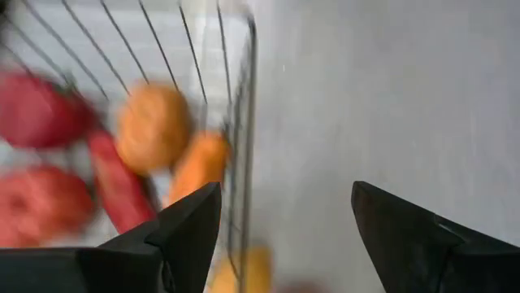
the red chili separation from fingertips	20.8 cm
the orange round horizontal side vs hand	Left
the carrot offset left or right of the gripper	7.1 cm to the left
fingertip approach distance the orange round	13.5 cm
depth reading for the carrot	25.3 cm
